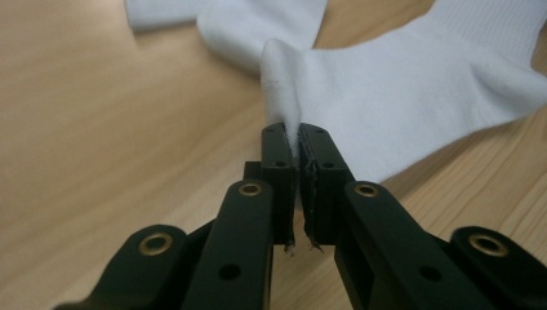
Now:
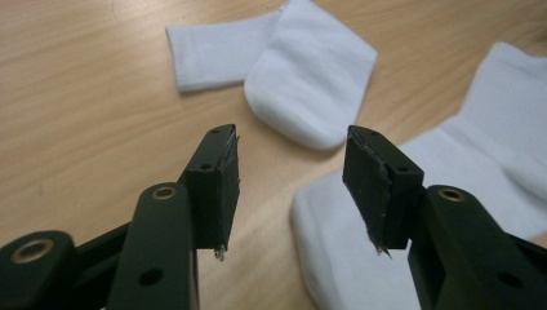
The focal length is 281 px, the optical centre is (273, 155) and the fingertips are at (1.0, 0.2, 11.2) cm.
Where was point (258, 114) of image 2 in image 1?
[212, 44]
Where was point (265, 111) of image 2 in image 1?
[217, 42]
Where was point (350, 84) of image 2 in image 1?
[306, 18]
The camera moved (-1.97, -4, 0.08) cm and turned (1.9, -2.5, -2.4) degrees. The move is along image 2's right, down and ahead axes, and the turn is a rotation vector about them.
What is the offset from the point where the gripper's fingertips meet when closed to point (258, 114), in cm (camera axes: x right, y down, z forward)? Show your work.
Same point in image 1: (212, 44)
Lens distortion: small
Corrected for the turn = (212, 44) rotated by (-1.9, 2.5, 2.4) degrees = (230, 53)
Disparity in y = 53 - 114 = -61 px
Pixels from centre = 53 - 155 = -102 px
Depth = (focal length × move down - pixels from centre × move ahead) / disparity = (281 × (-4) - (-102) × 0.08) / (-61) = (-1124 - (-8.16)) / (-61) = -1115.84 / (-61) = 18.3 cm
Right of the camera = (x - centre x) × depth / focal length = (258 - 273) × 18.3 / 281 = -1.0 cm
Down from the camera = (y - centre y) × depth / focal length = (114 - 155) × 18.3 / 281 = -2.7 cm
From the fingertips = (right, down, depth) - fingertips = (-1.0, -2.7, 18.3) - (1.0, 0.2, 11.2) = (-2.0, -2.9, 7.1) cm
Between the fingers? no
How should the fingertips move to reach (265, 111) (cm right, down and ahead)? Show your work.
Same point in image 1: (217, 42)
Lens distortion: small
Corrected for the turn = (217, 42) rotated by (-1.9, 2.5, 2.4) degrees = (235, 52)
Disparity in y = 52 - 111 = -59 px
Pixels from centre = 52 - 155 = -103 px
Depth = (focal length × move down - pixels from centre × move ahead) / disparity = (281 × (-4) - (-103) × 0.08) / (-59) = (-1124 - (-8.24)) / (-59) = -1115.76 / (-59) = 18.9 cm
Right of the camera = (x - centre x) × depth / focal length = (265 - 273) × 18.9 / 281 = -0.5 cm
Down from the camera = (y - centre y) × depth / focal length = (111 - 155) × 18.9 / 281 = -3.0 cm
From the fingertips = (right, down, depth) - fingertips = (-0.5, -3.0, 18.9) - (1.0, 0.2, 11.2) = (-1.5, -3.2, 7.7) cm
Between the fingers? no
